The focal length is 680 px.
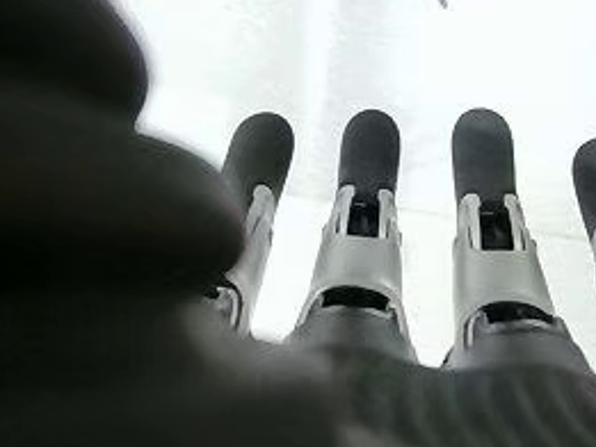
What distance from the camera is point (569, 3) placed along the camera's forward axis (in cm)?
44.1

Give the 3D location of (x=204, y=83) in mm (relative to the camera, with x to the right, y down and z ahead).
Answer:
(-71, -107, 511)

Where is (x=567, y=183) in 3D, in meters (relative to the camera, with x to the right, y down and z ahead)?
(0.200, -0.029, 0.487)

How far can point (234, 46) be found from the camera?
1.632 ft

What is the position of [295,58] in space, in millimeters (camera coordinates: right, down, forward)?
(-2, -123, 492)

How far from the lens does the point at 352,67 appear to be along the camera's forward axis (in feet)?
1.60

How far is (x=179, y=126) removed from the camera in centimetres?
52.9

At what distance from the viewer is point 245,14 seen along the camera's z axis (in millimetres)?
486

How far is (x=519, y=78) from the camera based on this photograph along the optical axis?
0.47 m

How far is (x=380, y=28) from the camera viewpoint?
0.47 metres

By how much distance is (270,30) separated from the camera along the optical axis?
1.600 feet

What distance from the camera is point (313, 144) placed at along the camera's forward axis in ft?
1.69
